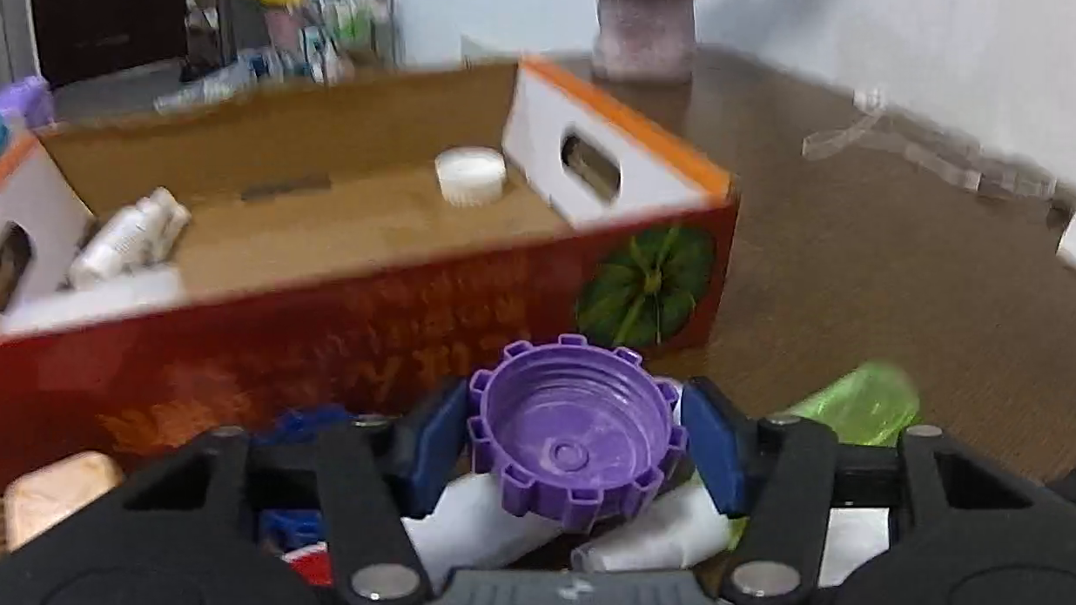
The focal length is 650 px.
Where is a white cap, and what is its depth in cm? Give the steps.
Position in the image: (470, 175)
Endpoints: (437, 177), (507, 177)
Span in the image = 507 - 437 = 70 px
True span ≈ 4.2 cm
Distance = focal length × true span / span in the image = 650 × 4.2 / 70 = 39.0 cm
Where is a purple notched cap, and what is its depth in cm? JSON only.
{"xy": [576, 430], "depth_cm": 15.8}
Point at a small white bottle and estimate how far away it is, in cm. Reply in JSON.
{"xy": [129, 237], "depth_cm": 27.8}
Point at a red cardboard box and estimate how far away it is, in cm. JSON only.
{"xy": [303, 338], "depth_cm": 18.5}
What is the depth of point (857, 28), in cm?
65.0
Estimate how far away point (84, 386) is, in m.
0.157
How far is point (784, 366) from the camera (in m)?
0.263
